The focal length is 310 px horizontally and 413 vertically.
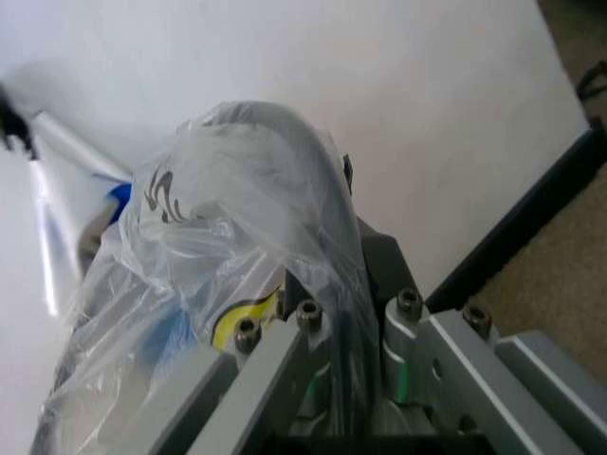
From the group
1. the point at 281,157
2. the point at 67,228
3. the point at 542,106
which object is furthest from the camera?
the point at 542,106

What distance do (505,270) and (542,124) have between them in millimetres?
160

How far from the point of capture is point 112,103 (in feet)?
1.200

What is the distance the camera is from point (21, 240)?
0.409 metres

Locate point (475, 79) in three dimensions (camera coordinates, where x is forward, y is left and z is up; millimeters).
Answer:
(384, -218, 142)

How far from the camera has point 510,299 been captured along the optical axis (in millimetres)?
432

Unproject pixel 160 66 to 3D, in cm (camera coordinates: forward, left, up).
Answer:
(35.7, 16.4, 14.3)

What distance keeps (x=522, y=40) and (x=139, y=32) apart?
452mm

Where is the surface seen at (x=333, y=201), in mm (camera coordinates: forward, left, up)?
(116, -12, 8)

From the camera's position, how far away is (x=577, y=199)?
0.427 meters

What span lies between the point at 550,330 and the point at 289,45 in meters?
0.406

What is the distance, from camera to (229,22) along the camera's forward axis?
348mm

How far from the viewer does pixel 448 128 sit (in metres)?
0.401

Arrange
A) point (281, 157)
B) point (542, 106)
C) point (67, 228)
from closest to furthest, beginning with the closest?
point (281, 157) → point (67, 228) → point (542, 106)

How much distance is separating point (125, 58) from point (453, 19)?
38.4cm

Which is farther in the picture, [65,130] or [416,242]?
[416,242]

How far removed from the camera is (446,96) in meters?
0.388

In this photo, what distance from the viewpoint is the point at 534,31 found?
14.62 inches

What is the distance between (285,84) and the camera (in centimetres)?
37.2

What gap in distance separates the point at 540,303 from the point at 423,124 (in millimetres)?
232

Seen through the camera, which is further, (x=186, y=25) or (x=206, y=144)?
(x=186, y=25)

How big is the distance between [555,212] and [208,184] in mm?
506
